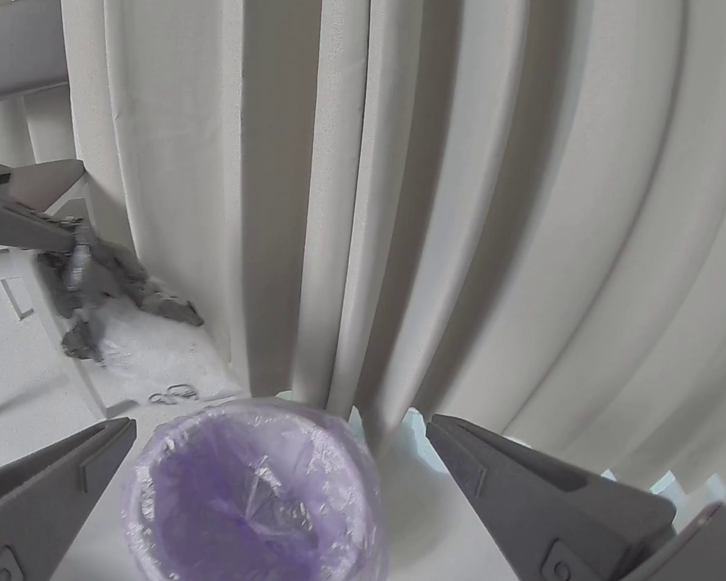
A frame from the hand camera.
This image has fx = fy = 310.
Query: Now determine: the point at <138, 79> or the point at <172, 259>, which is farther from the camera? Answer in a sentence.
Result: The point at <172, 259> is more distant.
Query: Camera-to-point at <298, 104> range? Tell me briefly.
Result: Maybe 0.319m.
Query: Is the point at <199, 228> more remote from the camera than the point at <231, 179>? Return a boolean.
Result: True
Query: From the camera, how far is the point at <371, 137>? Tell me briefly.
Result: Depth: 0.266m.
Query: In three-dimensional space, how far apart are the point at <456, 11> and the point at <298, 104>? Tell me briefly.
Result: About 0.194m apart.
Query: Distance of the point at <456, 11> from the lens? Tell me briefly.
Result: Approximately 0.245m.
